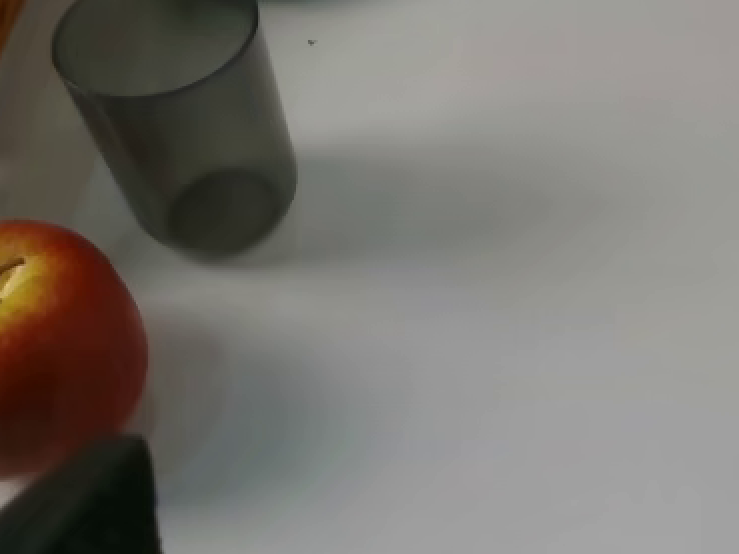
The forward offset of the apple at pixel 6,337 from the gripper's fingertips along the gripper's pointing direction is 0.218m.
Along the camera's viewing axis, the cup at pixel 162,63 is 0.415m out.
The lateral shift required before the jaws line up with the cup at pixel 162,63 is 0.107m to the left.
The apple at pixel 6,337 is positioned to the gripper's left.
